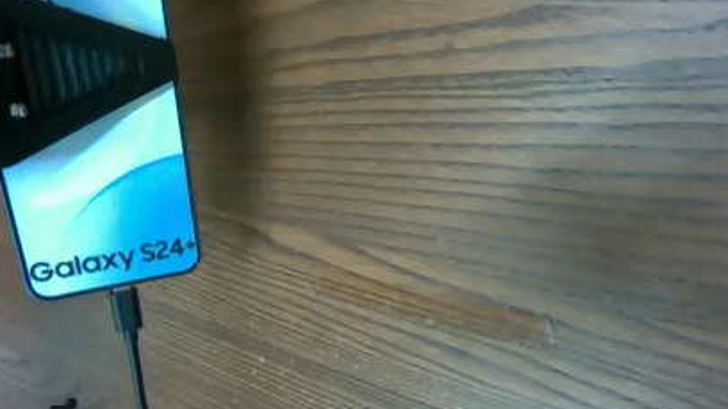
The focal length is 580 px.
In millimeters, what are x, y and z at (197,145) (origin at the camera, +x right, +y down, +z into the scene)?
(-99, -34, 345)

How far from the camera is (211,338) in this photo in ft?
1.179

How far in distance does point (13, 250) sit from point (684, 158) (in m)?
0.464

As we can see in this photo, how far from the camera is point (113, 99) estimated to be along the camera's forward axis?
239mm

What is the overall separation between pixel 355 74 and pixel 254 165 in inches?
3.15

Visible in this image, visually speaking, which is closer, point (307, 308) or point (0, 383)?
point (307, 308)

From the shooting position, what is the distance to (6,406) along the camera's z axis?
19.23 inches

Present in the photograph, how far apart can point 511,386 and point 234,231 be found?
17.6 cm

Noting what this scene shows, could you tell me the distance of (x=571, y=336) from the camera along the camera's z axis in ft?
0.831

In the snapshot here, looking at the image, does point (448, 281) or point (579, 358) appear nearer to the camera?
point (579, 358)

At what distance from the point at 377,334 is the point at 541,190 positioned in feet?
0.372

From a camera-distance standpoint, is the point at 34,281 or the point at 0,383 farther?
the point at 0,383

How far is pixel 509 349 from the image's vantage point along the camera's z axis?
0.268m

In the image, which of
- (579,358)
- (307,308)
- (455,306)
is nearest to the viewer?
(579,358)

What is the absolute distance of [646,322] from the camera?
238mm

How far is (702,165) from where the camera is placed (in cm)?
22.3

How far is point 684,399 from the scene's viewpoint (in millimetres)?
234

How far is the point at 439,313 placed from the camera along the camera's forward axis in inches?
11.13

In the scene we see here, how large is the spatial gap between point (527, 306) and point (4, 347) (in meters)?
0.440

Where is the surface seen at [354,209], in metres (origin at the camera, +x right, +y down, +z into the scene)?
(-0.005, 0.003, 0.299)

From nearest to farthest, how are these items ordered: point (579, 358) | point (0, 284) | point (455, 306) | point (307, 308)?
1. point (579, 358)
2. point (455, 306)
3. point (307, 308)
4. point (0, 284)

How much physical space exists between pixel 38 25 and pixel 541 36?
19.8 centimetres

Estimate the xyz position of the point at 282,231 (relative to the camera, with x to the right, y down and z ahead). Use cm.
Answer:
(-4.5, 1.5, 32.2)
